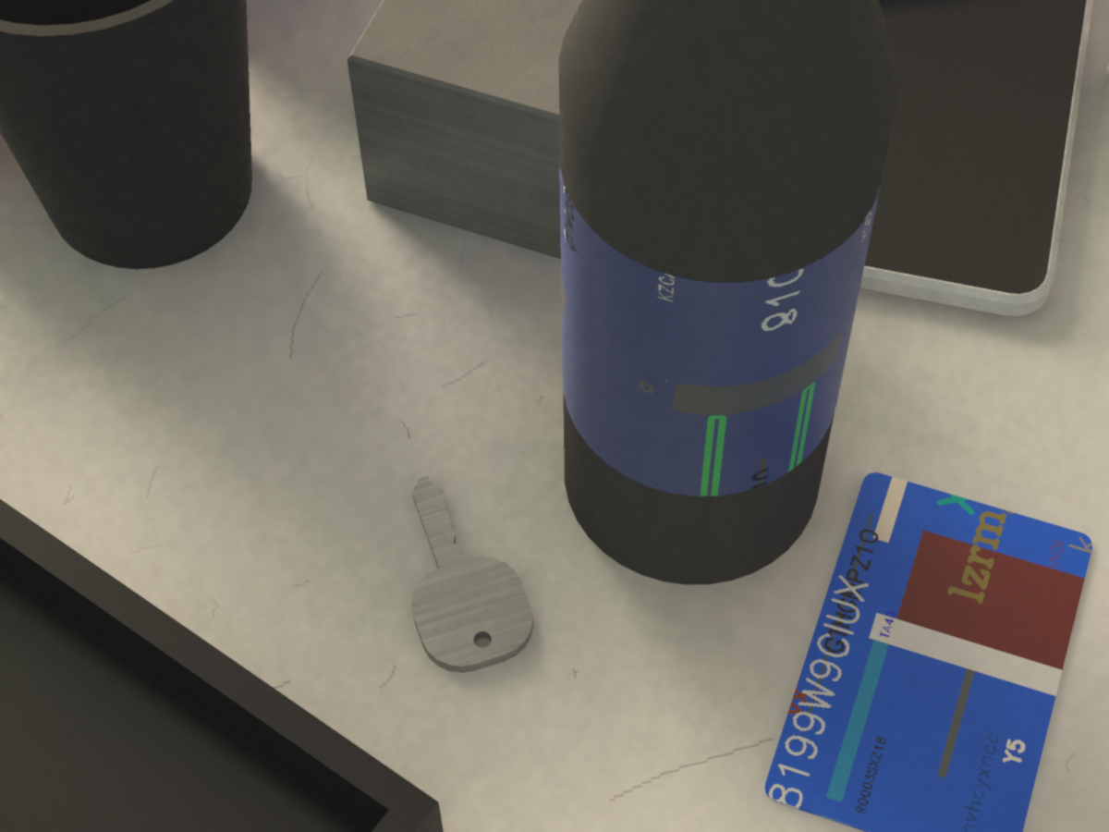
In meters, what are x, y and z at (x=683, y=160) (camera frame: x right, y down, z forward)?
(0.021, -0.043, 0.330)

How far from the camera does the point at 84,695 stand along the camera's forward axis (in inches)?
17.02

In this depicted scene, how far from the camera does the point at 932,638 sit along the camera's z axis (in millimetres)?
440

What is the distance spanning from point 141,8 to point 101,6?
8.5 cm

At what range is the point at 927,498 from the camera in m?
0.459

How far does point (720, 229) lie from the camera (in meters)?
0.339

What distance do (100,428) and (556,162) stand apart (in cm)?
12.6

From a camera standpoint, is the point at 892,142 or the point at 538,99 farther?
the point at 892,142

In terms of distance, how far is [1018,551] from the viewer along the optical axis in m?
0.452

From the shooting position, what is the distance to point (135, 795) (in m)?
0.420

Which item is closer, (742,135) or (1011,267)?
(742,135)

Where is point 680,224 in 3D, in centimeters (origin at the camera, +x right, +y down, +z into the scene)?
(2.2, -3.3, 34.0)

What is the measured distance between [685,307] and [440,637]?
0.116m

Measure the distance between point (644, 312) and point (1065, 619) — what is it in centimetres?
14.0

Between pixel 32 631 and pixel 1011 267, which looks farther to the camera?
pixel 1011 267

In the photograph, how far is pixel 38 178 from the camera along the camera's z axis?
0.472 metres

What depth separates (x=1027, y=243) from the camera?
490mm
